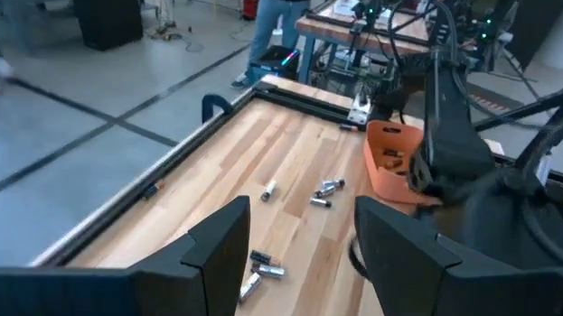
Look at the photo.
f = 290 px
[request] Please report the distance between the lens and pixel <77, 104>.
[reply] 2.35 m
[request] Estimate depth: pixel <389, 286>.
[reply] 0.08 m
[request] How far does the camera sit from pixel <60, 31>?
[reply] 3.48 m
[request] Which of pixel <276, 203> and pixel <363, 71> is at the greater distance from the camera?
[reply] pixel <363, 71>
[request] Out of pixel <4, 47> and pixel <283, 198>, which one is the farther away?
[reply] pixel <4, 47>
[request] Find the real distance, not the image one, between pixel <276, 203> and pixel <389, 286>.
[reply] 0.49 m
